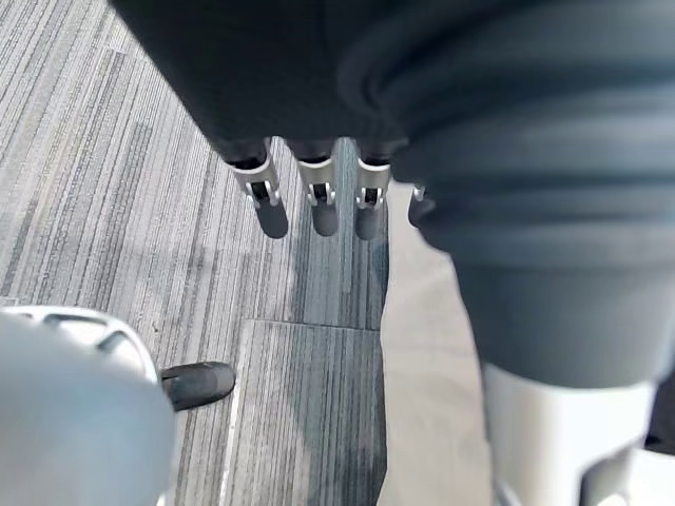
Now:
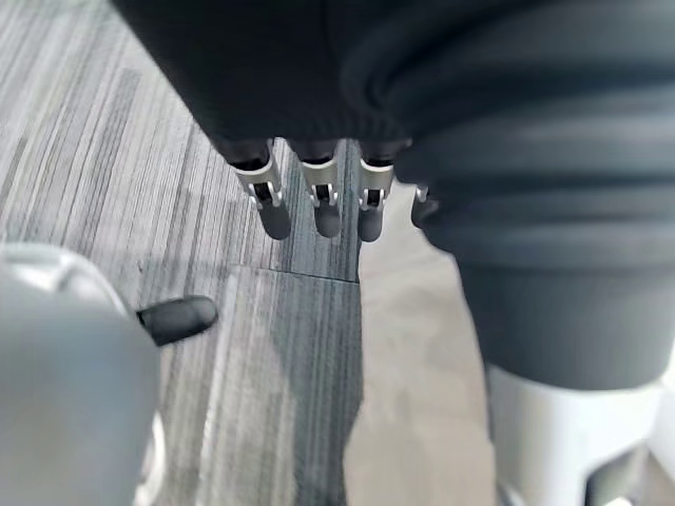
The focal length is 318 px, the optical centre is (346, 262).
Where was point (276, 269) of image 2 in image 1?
[289, 320]
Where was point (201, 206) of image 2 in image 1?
[216, 261]
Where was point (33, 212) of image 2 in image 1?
[45, 276]
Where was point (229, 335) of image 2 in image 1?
[244, 391]
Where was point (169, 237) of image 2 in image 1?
[184, 294]
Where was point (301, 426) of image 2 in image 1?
[315, 480]
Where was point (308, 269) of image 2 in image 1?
[320, 318]
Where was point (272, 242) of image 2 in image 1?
[285, 294]
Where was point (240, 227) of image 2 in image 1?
[254, 280]
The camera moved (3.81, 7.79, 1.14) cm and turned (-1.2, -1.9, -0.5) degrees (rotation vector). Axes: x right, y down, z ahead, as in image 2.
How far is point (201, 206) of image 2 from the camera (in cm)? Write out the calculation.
Same point in image 1: (216, 261)
Lens distortion: small
Without the rotation = (216, 261) rotated by (1.2, 1.9, 0.5) degrees = (228, 253)
Parallax in y = 253 - 206 = 47 px
Pixels from centre = 253 - 262 = -9 px
Depth = (focal length * move down - pixels from centre * move ahead) / parallax = (318 * 7.79 - (-9) * 1.14) / 47 = (2477.22 - (-10.26)) / 47 = 2487.48 / 47 = 52.9 cm
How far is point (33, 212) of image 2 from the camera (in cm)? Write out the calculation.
Same point in image 1: (45, 276)
Lens distortion: small
Without the rotation = (45, 276) rotated by (1.2, 1.9, 0.5) degrees = (64, 267)
Parallax in y = 267 - 212 = 55 px
Pixels from centre = 267 - 262 = 5 px
Depth = (focal length * move down - pixels from centre * move ahead) / parallax = (318 * 7.79 - 5 * 1.14) / 55 = (2477.22 - 5.7) / 55 = 2471.52 / 55 = 44.9 cm
